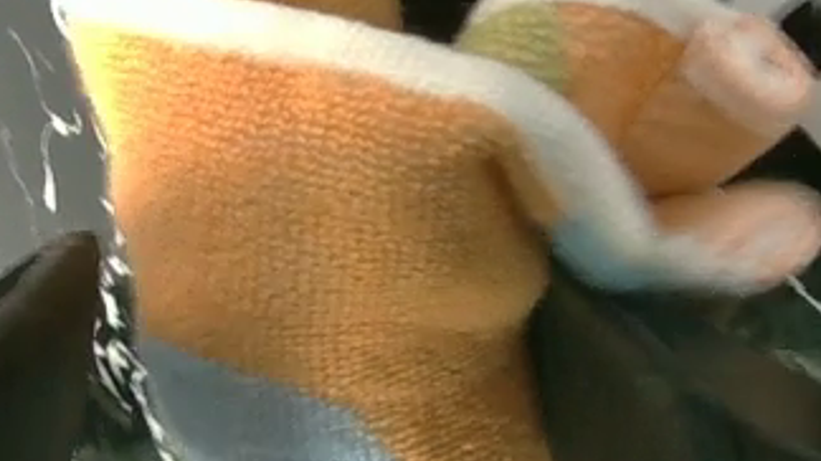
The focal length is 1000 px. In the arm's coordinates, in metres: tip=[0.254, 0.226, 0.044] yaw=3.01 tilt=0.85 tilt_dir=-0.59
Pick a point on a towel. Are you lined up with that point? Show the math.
Towel: pixel (345, 191)
Spot straight below the gripper: (449, 166)
Offset right in the picture ≈ 0.026 m (measured in the arm's xy plane; from this camera angle, the point appears left of the landing spot)
Offset up in the picture ≈ 0.034 m (measured in the arm's xy plane; from this camera angle, the point appears below the landing spot)
Picture right, in the arm's axes = (cos(yaw), sin(yaw)) = (cos(3.01), sin(3.01)) = (-0.991, 0.131)
Picture up, in the arm's axes = (-sin(yaw), cos(yaw)) = (-0.131, -0.991)
Move = offset right × picture right + offset up × picture up = 0.026 × (-0.991, 0.131) + 0.034 × (-0.131, -0.991) = (-0.030, -0.030) m
New position = tip + move = (0.254, 0.226) + (-0.030, -0.030) = (0.224, 0.196) m
Distance to move = √((-0.030)² + (-0.030)²) = 0.042 m
Lined up (within 0.02 m)? 0.042 ≥ 0.02, so no
